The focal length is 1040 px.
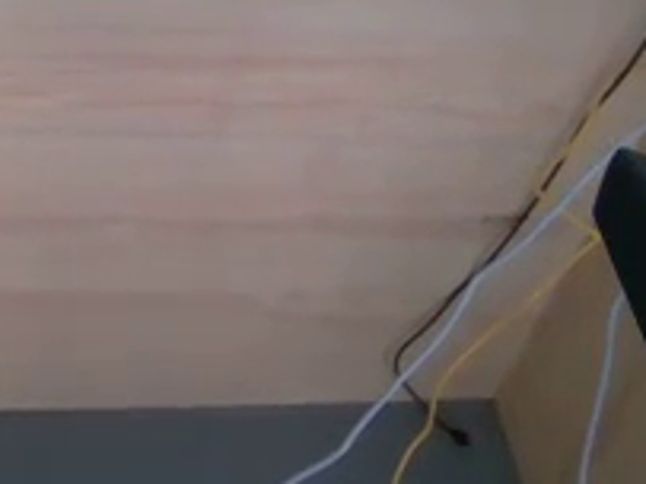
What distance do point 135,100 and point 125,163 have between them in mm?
73

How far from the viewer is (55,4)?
75.9 centimetres

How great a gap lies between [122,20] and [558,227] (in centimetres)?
49.7

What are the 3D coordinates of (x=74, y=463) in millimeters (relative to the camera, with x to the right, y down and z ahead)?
(-266, 237, 1095)

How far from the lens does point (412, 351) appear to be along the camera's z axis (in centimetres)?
119.3

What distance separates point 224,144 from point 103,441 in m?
0.398

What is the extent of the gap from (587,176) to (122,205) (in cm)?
43.1

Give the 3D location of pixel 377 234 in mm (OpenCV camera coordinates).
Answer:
(46, -6, 1037)

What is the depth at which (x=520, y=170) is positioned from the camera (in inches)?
39.96

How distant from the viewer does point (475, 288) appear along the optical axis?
112.9 centimetres

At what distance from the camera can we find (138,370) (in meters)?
1.122

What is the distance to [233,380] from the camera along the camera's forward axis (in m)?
1.175

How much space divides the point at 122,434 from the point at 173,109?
42.6 cm

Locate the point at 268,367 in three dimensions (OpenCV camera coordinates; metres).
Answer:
(-0.065, 0.139, 1.167)

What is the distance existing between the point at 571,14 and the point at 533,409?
482 mm

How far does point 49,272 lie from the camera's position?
38.44 inches

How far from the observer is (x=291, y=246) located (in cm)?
102.6

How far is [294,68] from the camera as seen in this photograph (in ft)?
2.825

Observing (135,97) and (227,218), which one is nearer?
(135,97)
